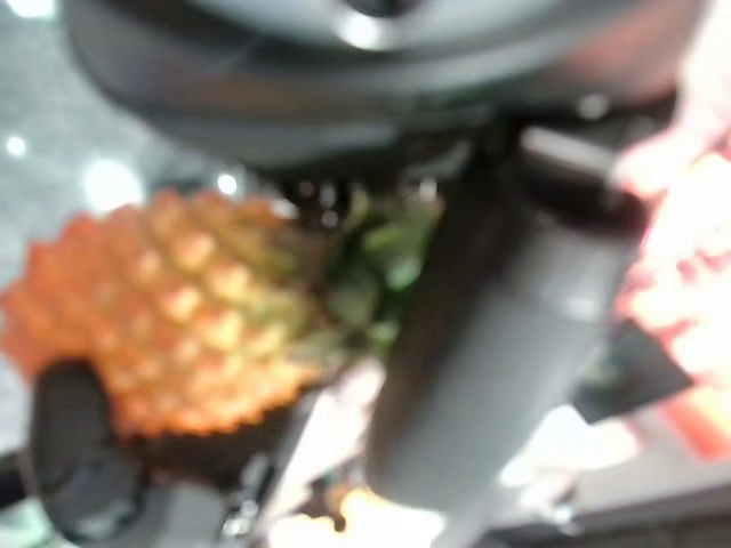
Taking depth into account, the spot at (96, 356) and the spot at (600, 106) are 15cm apart.
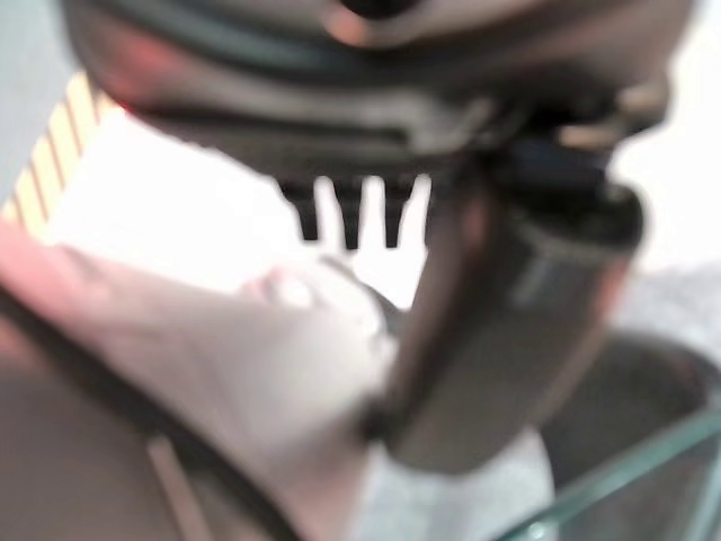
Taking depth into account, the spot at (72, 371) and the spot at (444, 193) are 9cm apart.
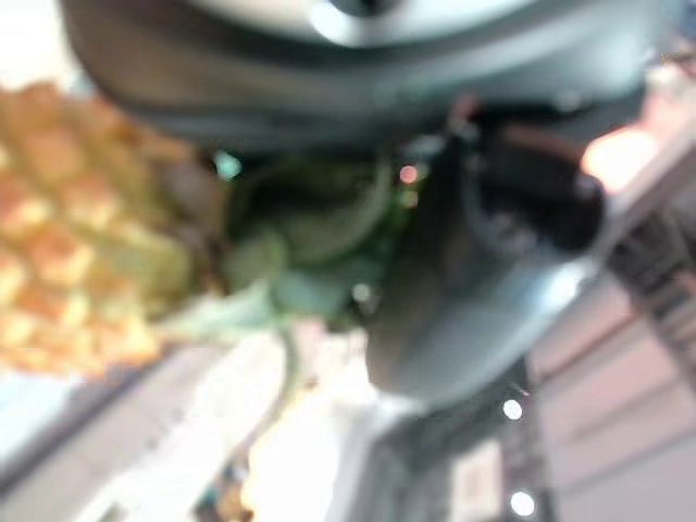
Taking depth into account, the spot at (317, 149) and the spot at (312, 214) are 3cm apart.
